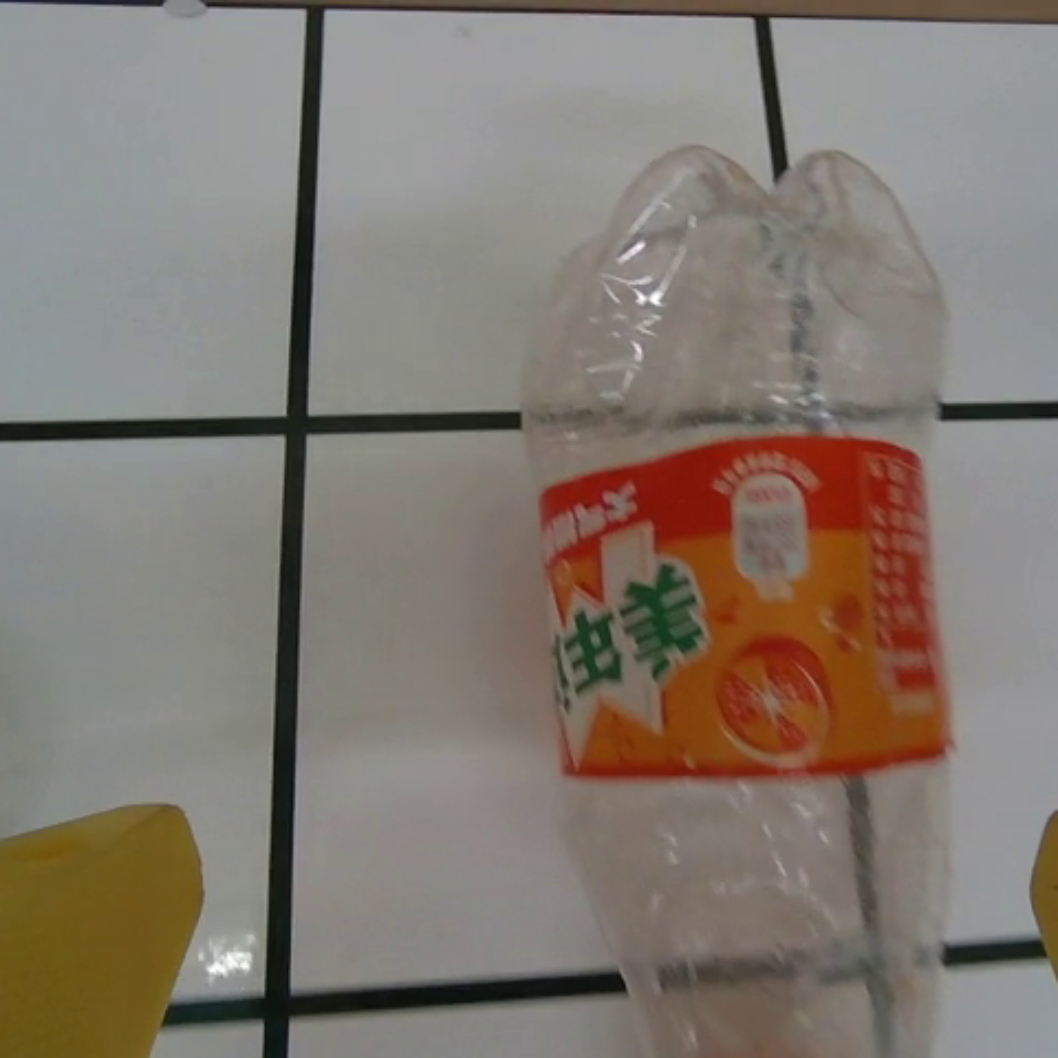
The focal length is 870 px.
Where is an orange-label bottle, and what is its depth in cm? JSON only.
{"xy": [743, 605], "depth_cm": 10.5}
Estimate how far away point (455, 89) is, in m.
0.186
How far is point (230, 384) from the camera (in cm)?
16.5
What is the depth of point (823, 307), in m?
0.119
